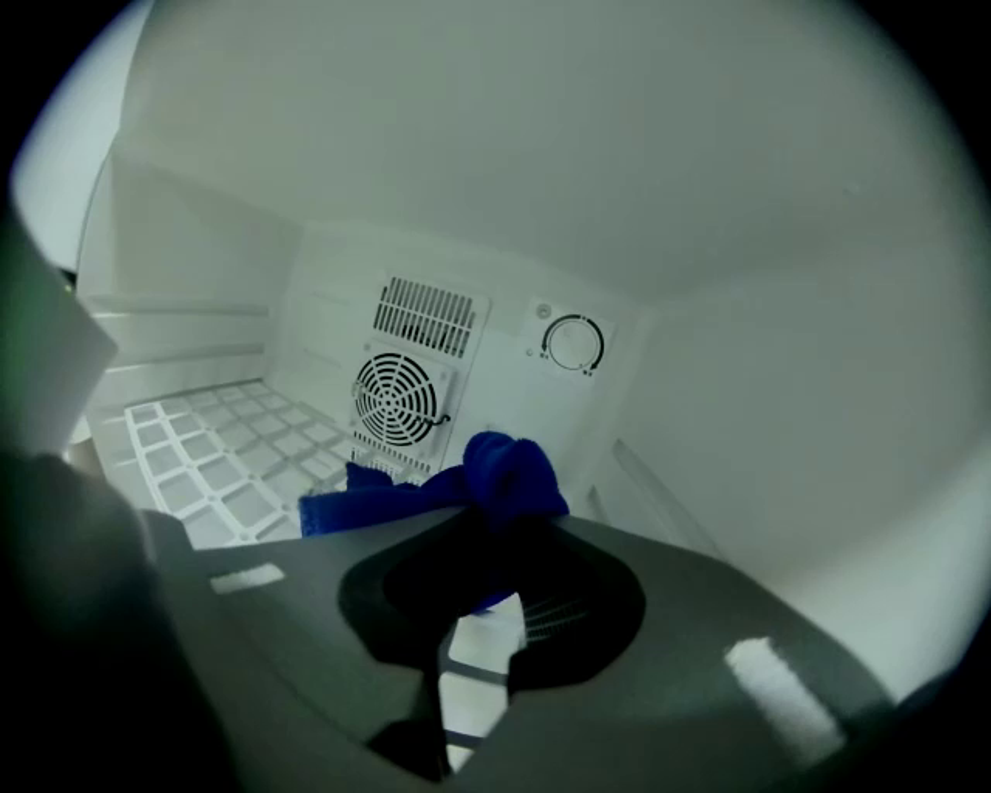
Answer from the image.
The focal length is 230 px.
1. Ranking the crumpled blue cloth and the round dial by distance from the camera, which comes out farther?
The round dial, I'd say.
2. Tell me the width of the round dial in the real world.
0.04 m
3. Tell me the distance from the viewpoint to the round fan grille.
Depth: 0.18 m.
